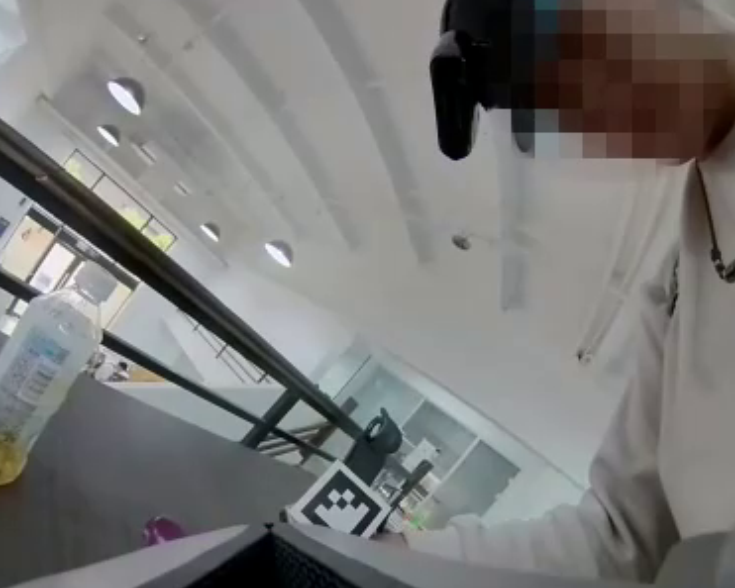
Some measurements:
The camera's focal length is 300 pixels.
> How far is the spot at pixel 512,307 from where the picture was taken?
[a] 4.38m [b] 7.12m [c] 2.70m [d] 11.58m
a
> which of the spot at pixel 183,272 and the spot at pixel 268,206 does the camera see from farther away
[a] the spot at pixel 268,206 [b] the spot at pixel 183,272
a
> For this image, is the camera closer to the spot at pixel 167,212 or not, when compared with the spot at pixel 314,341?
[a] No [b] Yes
a
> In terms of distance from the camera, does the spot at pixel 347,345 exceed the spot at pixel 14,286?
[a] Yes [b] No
a
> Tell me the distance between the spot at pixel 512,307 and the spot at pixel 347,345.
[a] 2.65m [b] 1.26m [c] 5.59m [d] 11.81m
a
